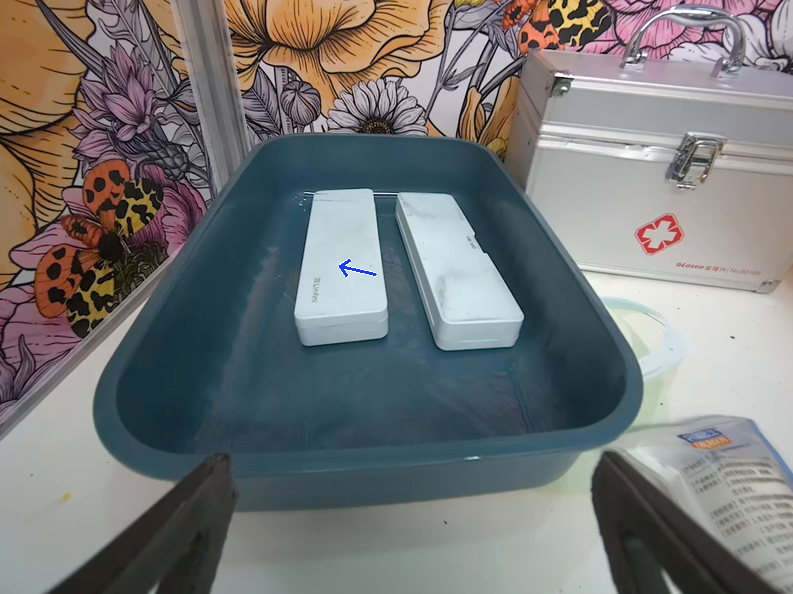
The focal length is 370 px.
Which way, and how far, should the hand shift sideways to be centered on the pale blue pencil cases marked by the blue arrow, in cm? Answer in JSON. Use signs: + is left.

{"left_cm": 6.0}

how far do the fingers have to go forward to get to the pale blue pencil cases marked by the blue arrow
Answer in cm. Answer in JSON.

{"estimate_cm": 19.7}

